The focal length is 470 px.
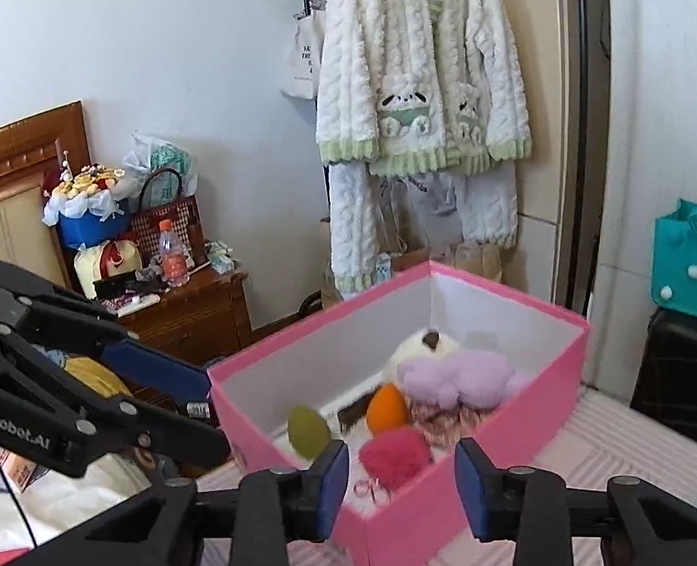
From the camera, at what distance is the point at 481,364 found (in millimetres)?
396

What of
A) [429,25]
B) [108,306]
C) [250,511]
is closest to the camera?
[250,511]

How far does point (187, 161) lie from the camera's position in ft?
4.412

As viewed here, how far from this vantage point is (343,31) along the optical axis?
0.945m

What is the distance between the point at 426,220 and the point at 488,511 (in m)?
1.618

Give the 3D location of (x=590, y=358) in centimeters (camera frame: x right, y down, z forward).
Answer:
(68.3, 20.1, 122.0)

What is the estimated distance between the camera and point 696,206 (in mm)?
829

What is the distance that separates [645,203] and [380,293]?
0.834 metres

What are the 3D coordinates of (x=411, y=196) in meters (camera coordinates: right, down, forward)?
(0.216, -0.306, 1.649)

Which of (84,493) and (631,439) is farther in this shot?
(84,493)

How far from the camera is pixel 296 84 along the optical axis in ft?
4.862

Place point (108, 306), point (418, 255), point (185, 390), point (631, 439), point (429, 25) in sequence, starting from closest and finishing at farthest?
1. point (185, 390)
2. point (631, 439)
3. point (429, 25)
4. point (108, 306)
5. point (418, 255)

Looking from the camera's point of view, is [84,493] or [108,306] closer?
[84,493]

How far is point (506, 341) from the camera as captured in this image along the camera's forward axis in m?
0.485

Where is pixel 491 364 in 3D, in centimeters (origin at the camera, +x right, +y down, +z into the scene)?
(12.3, 6.9, 39.4)

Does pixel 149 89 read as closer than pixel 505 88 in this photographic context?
No

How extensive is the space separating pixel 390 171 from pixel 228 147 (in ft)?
2.182

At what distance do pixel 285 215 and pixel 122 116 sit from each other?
2.248ft

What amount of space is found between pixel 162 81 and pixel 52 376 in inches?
55.67

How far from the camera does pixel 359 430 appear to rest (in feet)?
1.498

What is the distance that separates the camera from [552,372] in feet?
1.178

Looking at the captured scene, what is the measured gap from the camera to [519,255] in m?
1.431

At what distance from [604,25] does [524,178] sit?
52.1 centimetres
